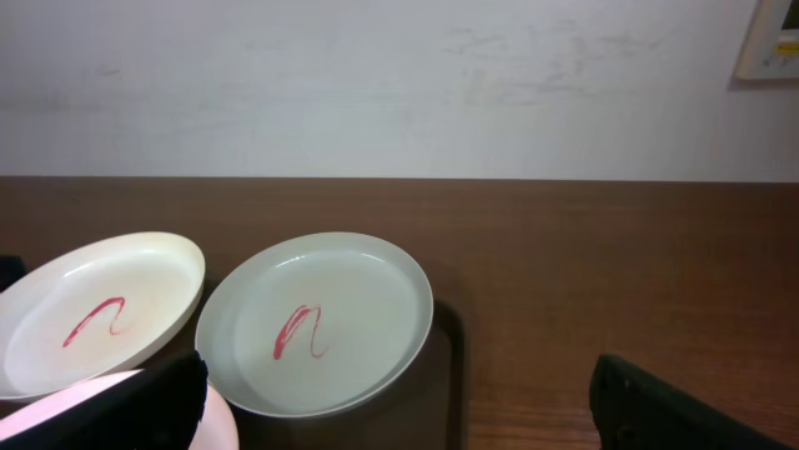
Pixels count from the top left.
1. Say whether the arm needs to shift left or right to align with the mint plate at (316, 321).
left
2. How far left or right of the fingertips is the cream plate at (101, 311)? Measure in centimetres.
28 left
3. How far does the cream plate at (101, 311) lie from the point of view of this shot? Measure in centimetres. Number only.
38
